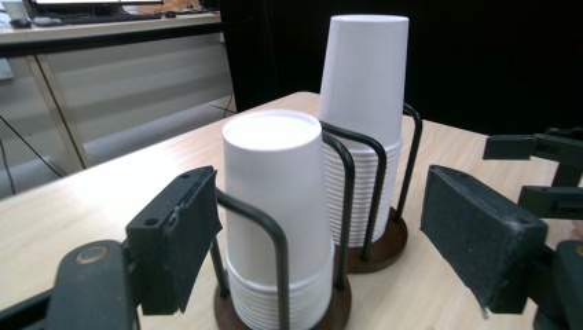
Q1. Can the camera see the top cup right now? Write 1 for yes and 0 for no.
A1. 1

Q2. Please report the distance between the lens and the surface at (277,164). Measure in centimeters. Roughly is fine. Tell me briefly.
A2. Around 15 centimetres.

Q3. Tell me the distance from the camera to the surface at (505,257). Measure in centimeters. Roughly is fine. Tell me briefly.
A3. 7 centimetres or so.

